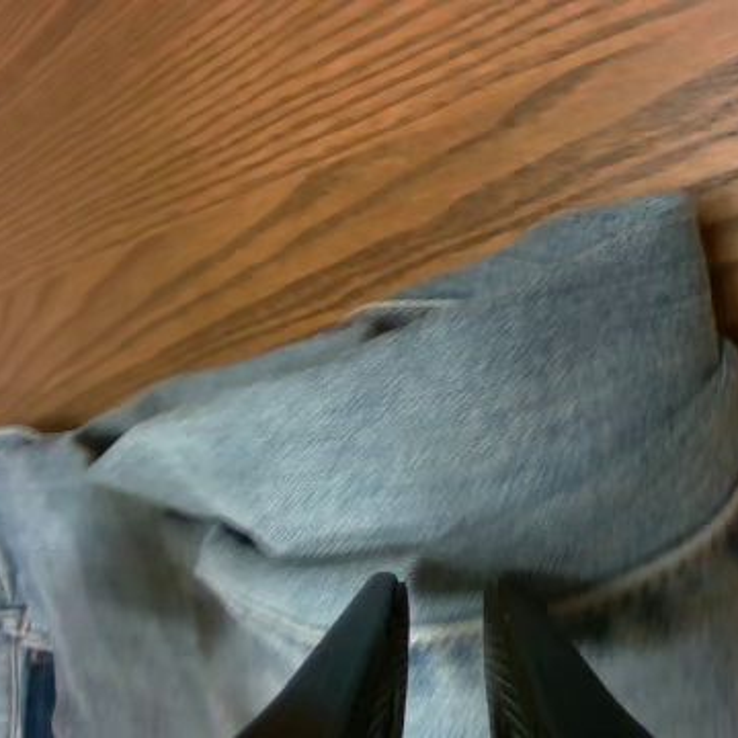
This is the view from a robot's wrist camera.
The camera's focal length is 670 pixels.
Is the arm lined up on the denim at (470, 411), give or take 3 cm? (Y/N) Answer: Y.
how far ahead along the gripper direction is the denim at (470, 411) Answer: 30 mm.
